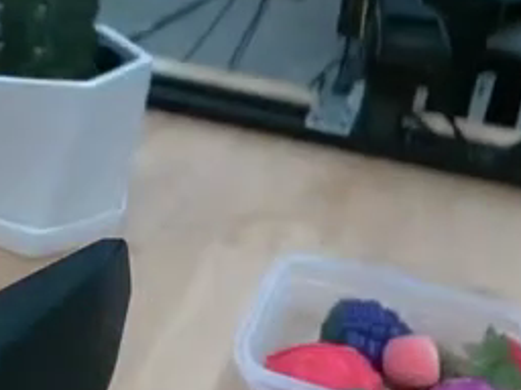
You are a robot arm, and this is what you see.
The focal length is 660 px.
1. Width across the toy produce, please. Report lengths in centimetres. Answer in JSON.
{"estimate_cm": 3.1}
